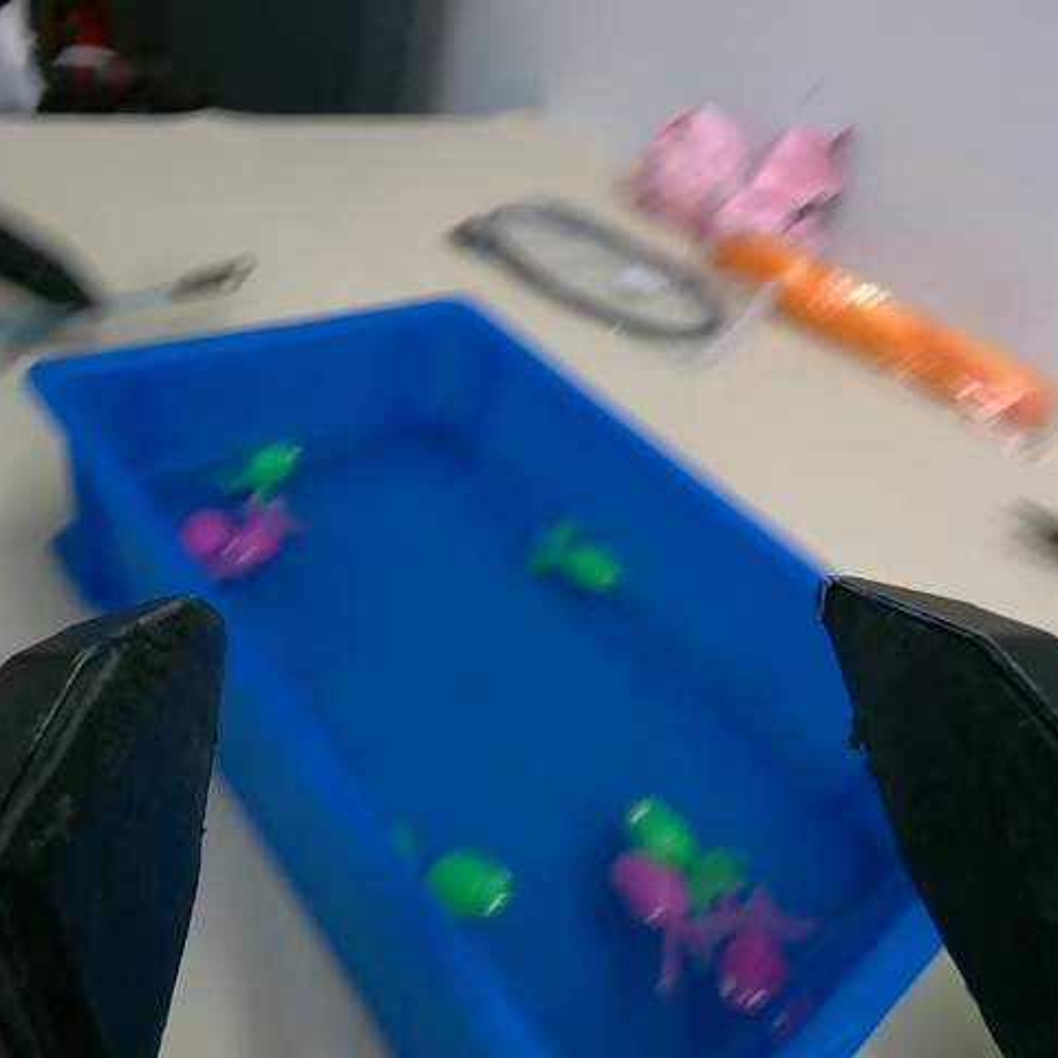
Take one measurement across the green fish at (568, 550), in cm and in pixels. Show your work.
Actual span ≈ 3.6 cm
Endpoints: (539, 541), (620, 568)
Apparent span = √((620 − 539)² + (568 − 541)²) = 85 px
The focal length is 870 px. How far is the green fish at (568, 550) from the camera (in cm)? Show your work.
Distance from the camera = focal length × actual span ÷ apparent span = 870 × 3.6 ÷ 85 = 36.8 cm
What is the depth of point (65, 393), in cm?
28.5
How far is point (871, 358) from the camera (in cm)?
68.4
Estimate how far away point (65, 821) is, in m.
0.060
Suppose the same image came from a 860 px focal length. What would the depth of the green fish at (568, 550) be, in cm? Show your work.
Distance from the camera = focal length × actual span ÷ apparent span = 860 × 3.6 ÷ 85 = 36.4 cm
